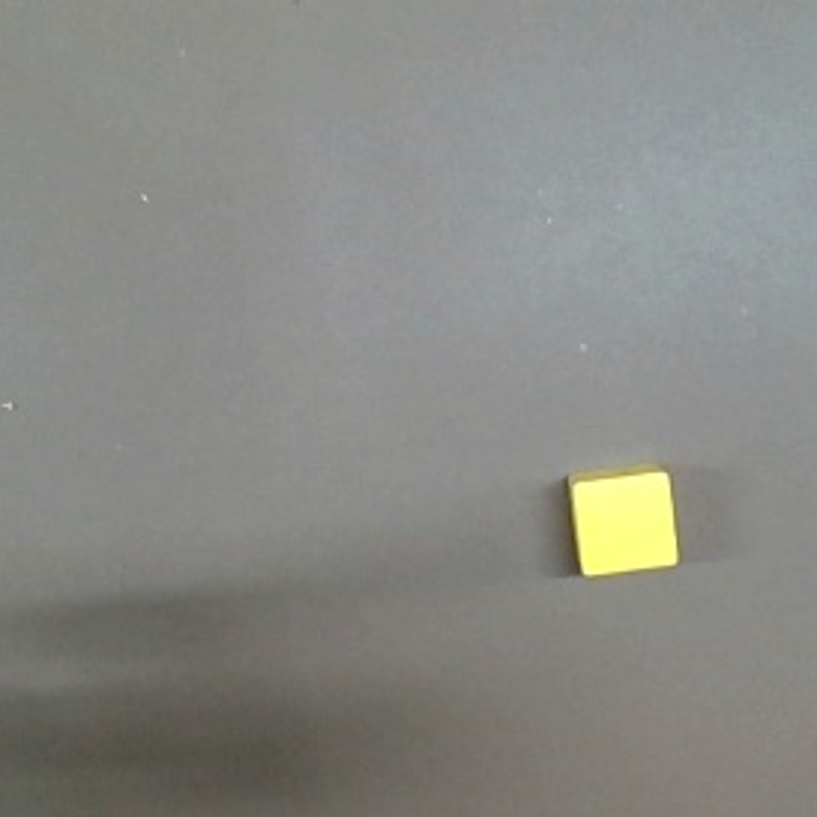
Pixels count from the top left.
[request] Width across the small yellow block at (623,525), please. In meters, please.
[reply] Around 0.050 meters
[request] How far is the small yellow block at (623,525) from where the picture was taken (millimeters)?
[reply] Around 613 millimeters
